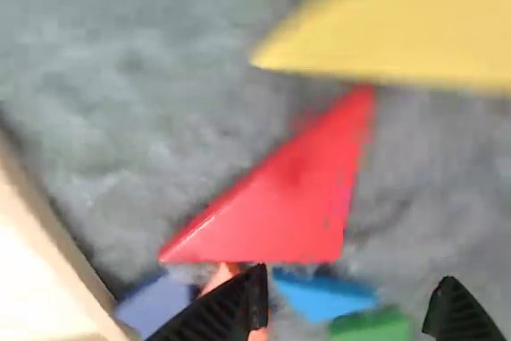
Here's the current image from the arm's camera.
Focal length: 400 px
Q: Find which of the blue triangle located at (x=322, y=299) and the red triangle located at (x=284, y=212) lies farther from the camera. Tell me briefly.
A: The blue triangle, by depth.
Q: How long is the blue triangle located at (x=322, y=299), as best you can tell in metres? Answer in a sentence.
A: It comes to about 0.039 meters.
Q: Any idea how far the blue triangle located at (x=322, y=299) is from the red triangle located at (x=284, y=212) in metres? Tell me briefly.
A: ~0.046 meters
